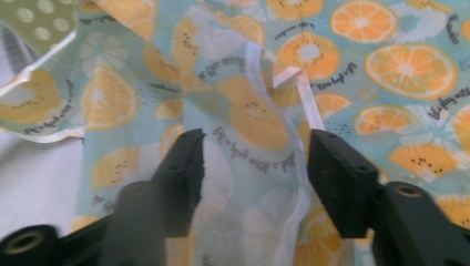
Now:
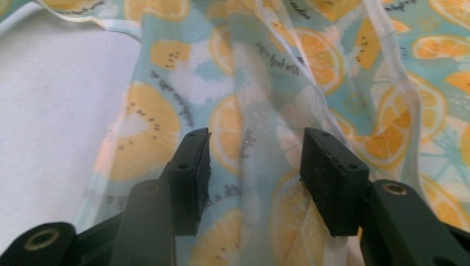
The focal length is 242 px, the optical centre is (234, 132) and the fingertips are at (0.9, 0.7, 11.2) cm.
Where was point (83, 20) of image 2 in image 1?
[62, 137]
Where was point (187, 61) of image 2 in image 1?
[137, 168]
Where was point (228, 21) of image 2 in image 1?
[180, 118]
